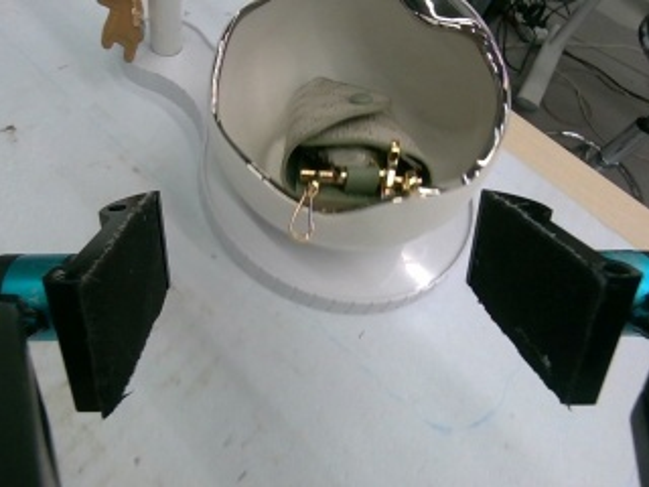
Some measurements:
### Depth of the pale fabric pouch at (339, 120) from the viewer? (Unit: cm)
approximately 20.0 centimeters

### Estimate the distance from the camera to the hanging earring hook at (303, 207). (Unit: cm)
approximately 17.5 centimeters

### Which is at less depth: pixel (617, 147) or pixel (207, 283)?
pixel (207, 283)

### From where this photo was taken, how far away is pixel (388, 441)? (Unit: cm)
approximately 20.8 centimeters

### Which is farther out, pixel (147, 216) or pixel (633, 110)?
pixel (633, 110)

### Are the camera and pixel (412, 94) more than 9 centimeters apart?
yes

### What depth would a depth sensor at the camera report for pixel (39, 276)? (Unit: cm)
approximately 7.4 centimeters

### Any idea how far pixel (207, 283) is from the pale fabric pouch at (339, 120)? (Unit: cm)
approximately 10.3 centimeters

